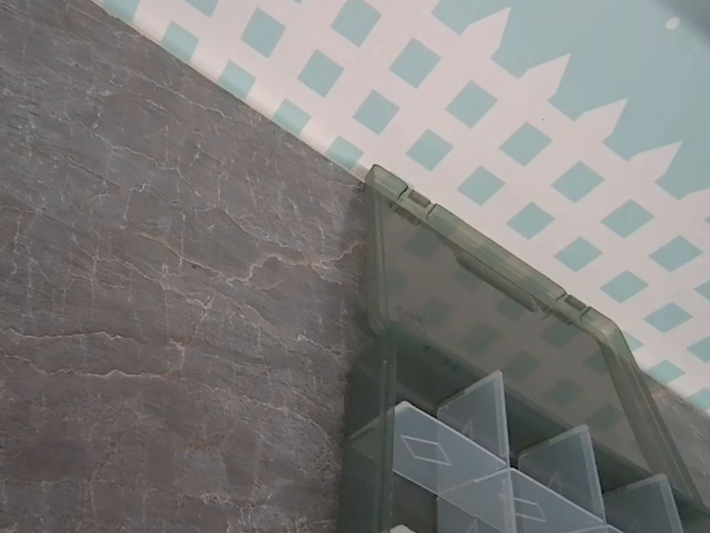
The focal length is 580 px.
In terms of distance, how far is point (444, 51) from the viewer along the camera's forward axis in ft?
1.69

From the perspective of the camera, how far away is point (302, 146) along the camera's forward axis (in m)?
0.51

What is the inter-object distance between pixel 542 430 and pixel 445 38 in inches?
11.48

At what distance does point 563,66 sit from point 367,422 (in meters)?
0.33

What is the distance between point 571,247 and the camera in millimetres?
625

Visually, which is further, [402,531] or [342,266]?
[342,266]

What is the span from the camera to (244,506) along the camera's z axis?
29.0 cm

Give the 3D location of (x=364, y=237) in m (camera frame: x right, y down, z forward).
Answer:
(0.002, -0.021, 0.491)

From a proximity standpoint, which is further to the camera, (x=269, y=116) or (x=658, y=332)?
(x=658, y=332)

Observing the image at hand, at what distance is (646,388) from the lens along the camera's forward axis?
59.2 cm

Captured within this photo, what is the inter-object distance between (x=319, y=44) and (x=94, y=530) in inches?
16.03

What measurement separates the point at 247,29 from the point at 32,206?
0.881 ft

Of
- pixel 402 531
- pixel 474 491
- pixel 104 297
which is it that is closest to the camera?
pixel 402 531

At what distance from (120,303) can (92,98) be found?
16.3cm

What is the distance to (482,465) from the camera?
0.35 metres

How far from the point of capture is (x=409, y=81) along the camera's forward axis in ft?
1.73

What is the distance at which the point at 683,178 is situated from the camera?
0.58 m

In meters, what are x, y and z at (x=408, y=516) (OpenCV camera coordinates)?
(0.028, 0.140, 0.355)

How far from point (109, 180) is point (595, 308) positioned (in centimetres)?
51.5

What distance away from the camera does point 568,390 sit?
55.0 centimetres

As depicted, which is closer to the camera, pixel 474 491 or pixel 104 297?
pixel 104 297

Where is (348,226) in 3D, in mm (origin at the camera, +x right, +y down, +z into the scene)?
(-11, -30, 488)

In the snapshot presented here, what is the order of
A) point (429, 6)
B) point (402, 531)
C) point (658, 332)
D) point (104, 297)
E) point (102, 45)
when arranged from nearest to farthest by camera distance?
point (402, 531) < point (104, 297) < point (102, 45) < point (429, 6) < point (658, 332)
